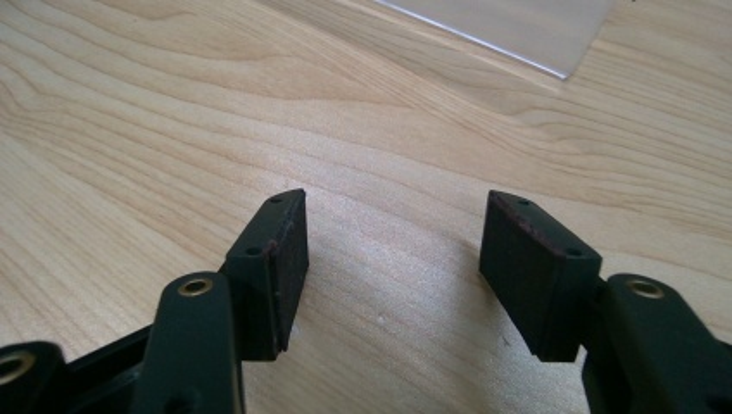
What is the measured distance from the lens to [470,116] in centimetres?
14.9

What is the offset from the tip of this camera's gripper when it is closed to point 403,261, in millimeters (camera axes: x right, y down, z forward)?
(3, 11, 7)

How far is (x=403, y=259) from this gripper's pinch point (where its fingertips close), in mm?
13

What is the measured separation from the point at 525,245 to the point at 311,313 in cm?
6.4

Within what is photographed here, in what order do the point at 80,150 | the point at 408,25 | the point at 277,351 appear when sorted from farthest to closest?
the point at 408,25 → the point at 80,150 → the point at 277,351

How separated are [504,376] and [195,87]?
6.02 inches

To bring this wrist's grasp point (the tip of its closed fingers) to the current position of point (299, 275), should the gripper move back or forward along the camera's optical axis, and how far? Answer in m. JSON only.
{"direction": "back", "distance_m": 0.023}

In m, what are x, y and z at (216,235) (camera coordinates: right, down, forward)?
(-0.048, 0.009, 0.122)

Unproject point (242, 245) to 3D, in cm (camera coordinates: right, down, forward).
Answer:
(-2.3, 0.7, 7.0)

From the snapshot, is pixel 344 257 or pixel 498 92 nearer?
pixel 344 257

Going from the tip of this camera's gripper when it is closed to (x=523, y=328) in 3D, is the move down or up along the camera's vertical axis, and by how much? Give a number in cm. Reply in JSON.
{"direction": "down", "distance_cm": 1.9}

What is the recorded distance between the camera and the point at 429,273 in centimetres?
11.8

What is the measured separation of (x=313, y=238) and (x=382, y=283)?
2.7 centimetres

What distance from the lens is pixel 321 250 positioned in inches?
4.74

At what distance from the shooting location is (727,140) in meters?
0.146

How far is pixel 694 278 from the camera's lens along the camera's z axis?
0.390 ft

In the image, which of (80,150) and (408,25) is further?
(408,25)

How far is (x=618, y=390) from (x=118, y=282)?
0.421ft

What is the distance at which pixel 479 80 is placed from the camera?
15.8cm

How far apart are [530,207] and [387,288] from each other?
49 millimetres

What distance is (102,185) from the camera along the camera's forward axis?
13.0 cm

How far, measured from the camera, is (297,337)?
10.8cm

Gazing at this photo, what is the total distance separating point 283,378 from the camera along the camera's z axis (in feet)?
0.335

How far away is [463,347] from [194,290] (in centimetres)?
7.7

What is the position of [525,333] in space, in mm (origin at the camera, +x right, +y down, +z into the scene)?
(34, 27, 79)

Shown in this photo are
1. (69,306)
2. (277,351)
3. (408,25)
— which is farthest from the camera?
(408,25)
